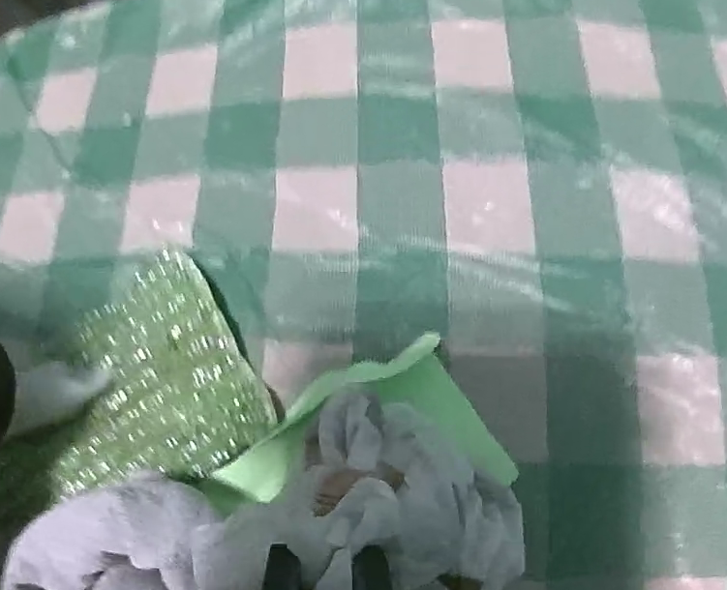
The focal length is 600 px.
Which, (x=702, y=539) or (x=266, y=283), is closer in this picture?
(x=702, y=539)

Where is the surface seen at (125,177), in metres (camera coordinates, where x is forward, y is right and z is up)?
(0.219, -0.091, 0.049)

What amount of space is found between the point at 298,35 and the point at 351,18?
23 millimetres

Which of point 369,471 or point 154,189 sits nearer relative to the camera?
point 369,471

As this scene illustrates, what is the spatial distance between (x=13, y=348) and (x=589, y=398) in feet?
0.646

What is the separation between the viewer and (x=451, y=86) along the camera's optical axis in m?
0.216

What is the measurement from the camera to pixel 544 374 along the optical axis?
6.81 inches

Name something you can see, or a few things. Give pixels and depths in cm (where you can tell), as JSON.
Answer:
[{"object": "light green sheet", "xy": [434, 398]}, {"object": "green-and-white checked cover", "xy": [638, 225], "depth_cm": 18.8}, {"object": "sparkly green sponge cloth", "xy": [164, 380], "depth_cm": 17.2}, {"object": "grey rolled towel", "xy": [106, 564], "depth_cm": 12.1}, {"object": "crumpled white cloth", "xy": [426, 495], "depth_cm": 11.9}]

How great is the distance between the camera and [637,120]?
0.661ft

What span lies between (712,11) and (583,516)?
0.711ft

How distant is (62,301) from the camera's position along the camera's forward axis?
0.199 metres

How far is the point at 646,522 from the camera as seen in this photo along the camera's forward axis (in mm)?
149

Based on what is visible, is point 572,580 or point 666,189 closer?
point 572,580

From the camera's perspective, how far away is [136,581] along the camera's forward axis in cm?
12.1

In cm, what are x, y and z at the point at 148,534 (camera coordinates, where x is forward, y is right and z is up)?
(12.3, -5.0, -5.4)

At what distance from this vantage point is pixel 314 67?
227 mm

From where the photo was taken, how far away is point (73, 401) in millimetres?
163

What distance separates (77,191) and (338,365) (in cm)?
12.9
